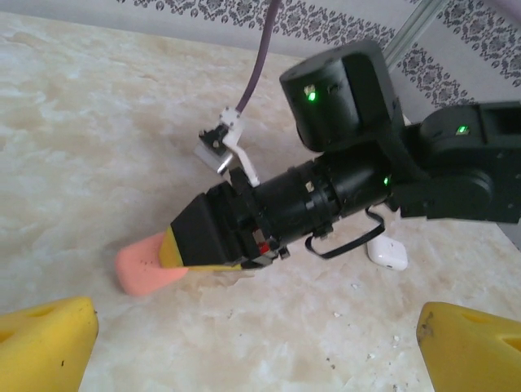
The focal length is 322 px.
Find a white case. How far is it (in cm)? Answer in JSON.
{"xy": [388, 254], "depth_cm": 42.1}
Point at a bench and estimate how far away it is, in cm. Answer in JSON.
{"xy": [98, 132], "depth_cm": 37.1}
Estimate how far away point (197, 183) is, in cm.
38.7
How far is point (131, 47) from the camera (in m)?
0.488
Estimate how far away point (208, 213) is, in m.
0.241
